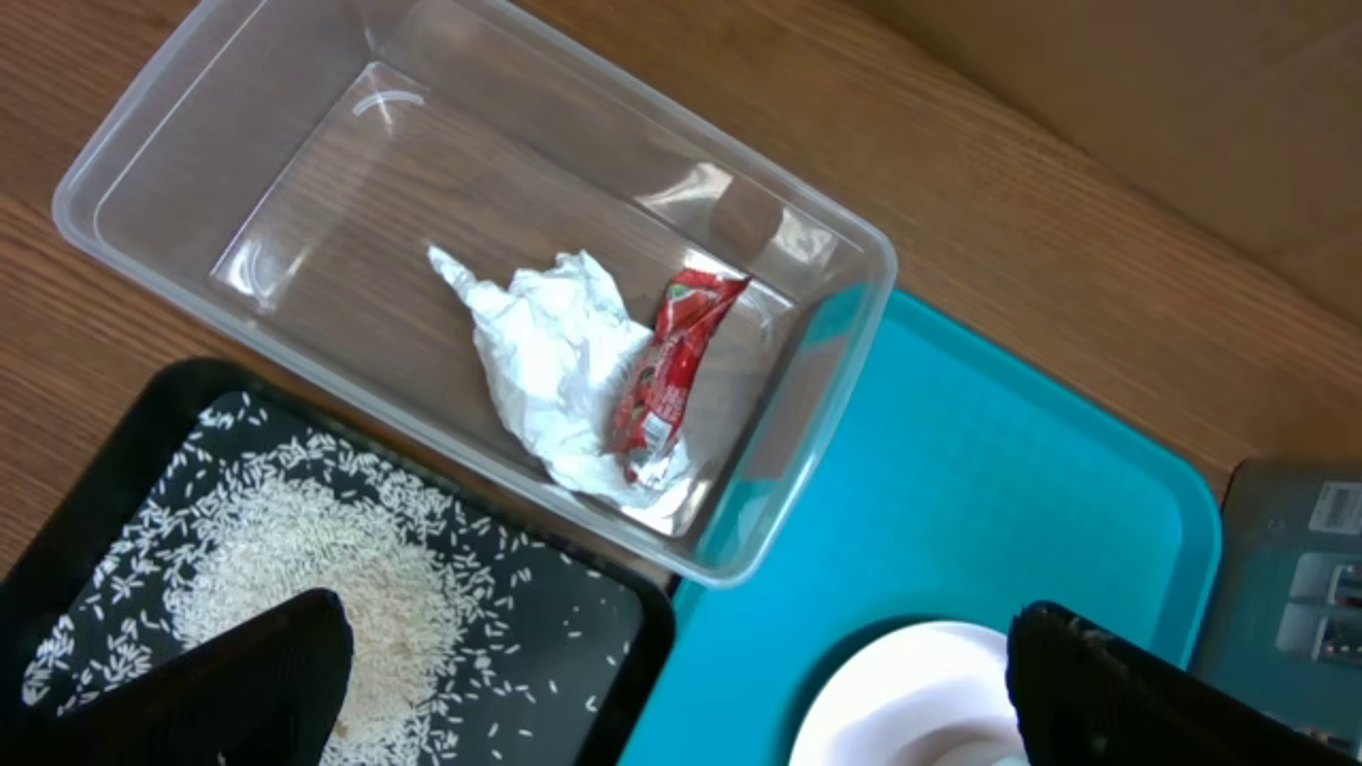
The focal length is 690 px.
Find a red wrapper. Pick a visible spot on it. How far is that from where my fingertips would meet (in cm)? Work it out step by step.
Where the fingertips would meet: at (677, 630), depth ≈ 9.5 cm
Red wrapper: at (703, 294), depth ≈ 39.2 cm
Ahead = object depth − fingertip depth = 39.2 − 9.5 = 29.7 cm
Right of the fingertips ≈ 1.1 cm
Down from the fingertips ≈ -8.5 cm
Total distance = √(ahead² + right² + down²) = √(29.7² + 1.1² + (-8.5)²) = 30.9 cm
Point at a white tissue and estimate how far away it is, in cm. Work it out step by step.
Location: (560, 341)
Edges: (498, 413), (644, 348)
Size in pixels = √((644 − 498)² + (413 − 348)²) = 160 px
True size ≈ 8.3 cm
Depth = focal length × true size / size in pixels = 690 × 8.3 / 160 = 35.8 cm
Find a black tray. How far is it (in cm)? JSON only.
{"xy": [45, 584], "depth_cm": 31.5}
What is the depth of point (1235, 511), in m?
0.453
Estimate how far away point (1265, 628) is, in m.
0.402
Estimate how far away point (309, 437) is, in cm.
35.3
